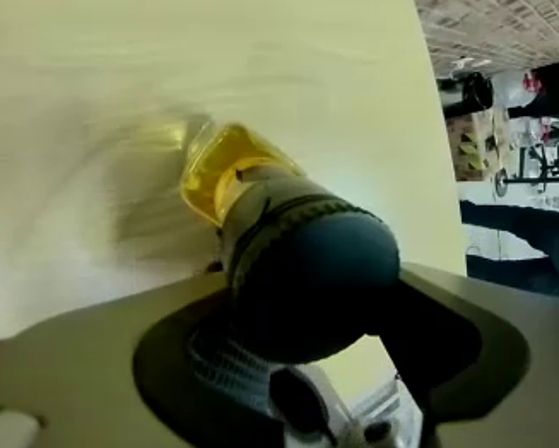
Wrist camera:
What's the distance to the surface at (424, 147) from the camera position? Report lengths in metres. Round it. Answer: 0.33 m
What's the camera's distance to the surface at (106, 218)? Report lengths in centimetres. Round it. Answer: 21 cm
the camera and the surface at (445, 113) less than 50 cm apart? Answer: No
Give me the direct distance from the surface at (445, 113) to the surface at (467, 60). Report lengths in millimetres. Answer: 514 mm
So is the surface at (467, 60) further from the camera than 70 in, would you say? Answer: No
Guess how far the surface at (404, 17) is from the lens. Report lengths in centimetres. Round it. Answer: 28 cm
